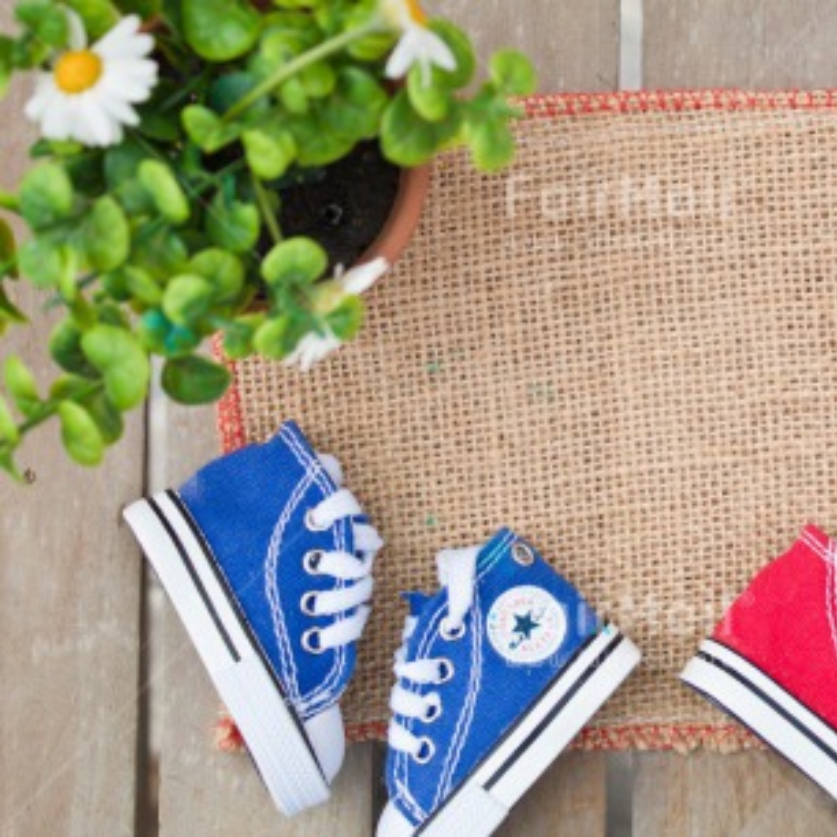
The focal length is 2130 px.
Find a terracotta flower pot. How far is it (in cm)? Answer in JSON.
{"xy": [403, 214], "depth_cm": 60.5}
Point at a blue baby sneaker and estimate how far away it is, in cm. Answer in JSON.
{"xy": [269, 597], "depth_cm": 65.5}
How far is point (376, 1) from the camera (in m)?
0.514
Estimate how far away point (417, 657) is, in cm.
66.1
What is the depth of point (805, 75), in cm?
69.0
